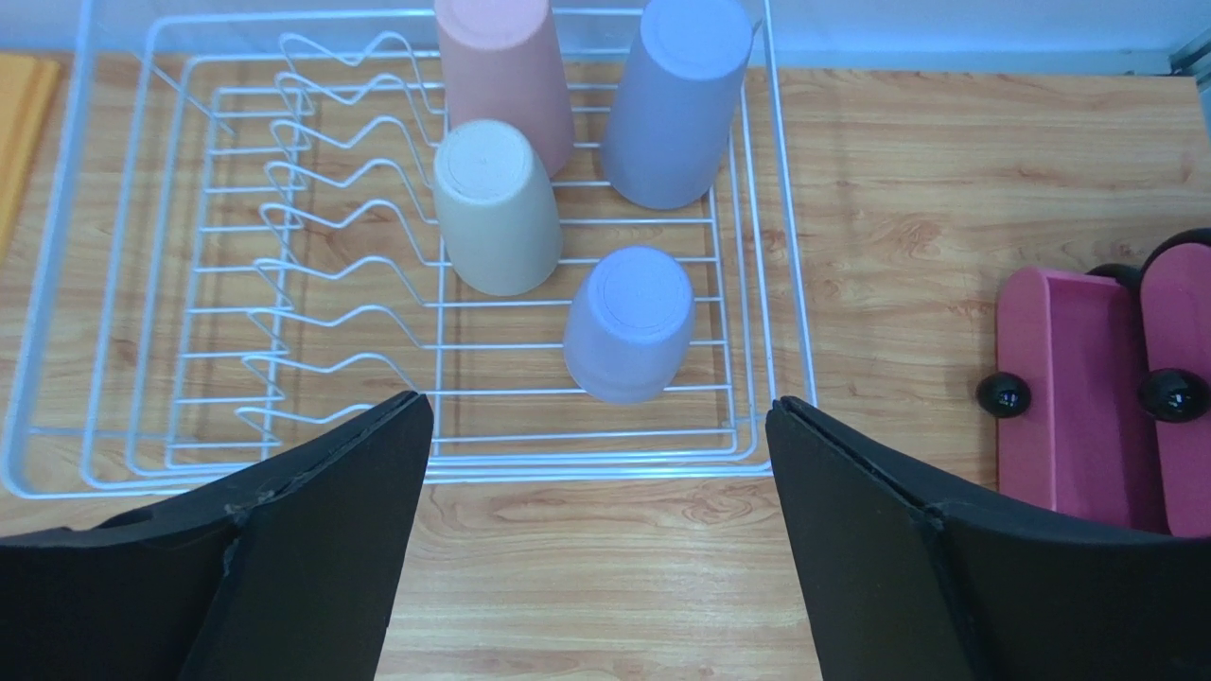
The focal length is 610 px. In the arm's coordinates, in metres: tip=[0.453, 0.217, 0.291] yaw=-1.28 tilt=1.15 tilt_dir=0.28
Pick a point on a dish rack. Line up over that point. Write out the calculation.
Dish rack: at (598, 462)
Going straight down, the gripper lands at: (590, 470)
Offset right in the picture ≈ 0.005 m
Offset up in the picture ≈ 0.005 m
Picture right, in the arm's axes = (cos(yaw), sin(yaw)) = (cos(-1.28), sin(-1.28)) = (0.287, -0.958)
Picture up, in the arm's axes = (-sin(yaw), cos(yaw)) = (0.958, 0.287)
Move = offset right * picture right + offset up * picture up = 0.005 * (0.287, -0.958) + 0.005 * (0.958, 0.287) = (0.006, -0.003) m
Goal = tip + move = (0.453, 0.217) + (0.006, -0.003) = (0.459, 0.214) m
Distance to move = sqrt(0.006^2 + (-0.003)^2) = 0.007 m
Lined up already (within 0.02 m)? 0.007 < 0.02, so yes
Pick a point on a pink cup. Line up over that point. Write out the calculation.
Pink cup: at (500, 78)
Going straight down, the gripper lands at: (590, 470)
Offset right in the picture ≈ -0.050 m
Offset up in the picture ≈ 0.201 m
Picture right, in the arm's axes = (cos(yaw), sin(yaw)) = (cos(-1.28), sin(-1.28)) = (0.287, -0.958)
Picture up, in the arm's axes = (-sin(yaw), cos(yaw)) = (0.958, 0.287)
Move = offset right * picture right + offset up * picture up = -0.050 * (0.287, -0.958) + 0.201 * (0.958, 0.287) = (0.178, 0.106) m
Goal = tip + move = (0.453, 0.217) + (0.178, 0.106) = (0.631, 0.323) m
Distance to move = sqrt(0.178^2 + 0.106^2) = 0.207 m
Lined up already (within 0.02 m)? 0.207 >= 0.02, so no
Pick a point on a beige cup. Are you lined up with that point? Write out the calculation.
Beige cup: at (499, 207)
Going straight down, the gripper lands at: (590, 470)
Offset right in the picture ≈ -0.049 m
Offset up in the picture ≈ 0.126 m
Picture right, in the arm's axes = (cos(yaw), sin(yaw)) = (cos(-1.28), sin(-1.28)) = (0.287, -0.958)
Picture up, in the arm's axes = (-sin(yaw), cos(yaw)) = (0.958, 0.287)
Move = offset right * picture right + offset up * picture up = -0.049 * (0.287, -0.958) + 0.126 * (0.958, 0.287) = (0.107, 0.083) m
Goal = tip + move = (0.453, 0.217) + (0.107, 0.083) = (0.560, 0.300) m
Distance to move = sqrt(0.107^2 + 0.083^2) = 0.135 m
Lined up (within 0.02 m)? 0.135 >= 0.02, so no
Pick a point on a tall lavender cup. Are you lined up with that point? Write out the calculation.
Tall lavender cup: at (675, 100)
Going straight down, the gripper lands at: (590, 470)
Offset right in the picture ≈ 0.045 m
Offset up in the picture ≈ 0.189 m
Picture right, in the arm's axes = (cos(yaw), sin(yaw)) = (cos(-1.28), sin(-1.28)) = (0.287, -0.958)
Picture up, in the arm's axes = (-sin(yaw), cos(yaw)) = (0.958, 0.287)
Move = offset right * picture right + offset up * picture up = 0.045 * (0.287, -0.958) + 0.189 * (0.958, 0.287) = (0.194, 0.011) m
Goal = tip + move = (0.453, 0.217) + (0.194, 0.011) = (0.647, 0.228) m
Distance to move = sqrt(0.194^2 + 0.011^2) = 0.194 m
Lined up (within 0.02 m)? 0.194 >= 0.02, so no
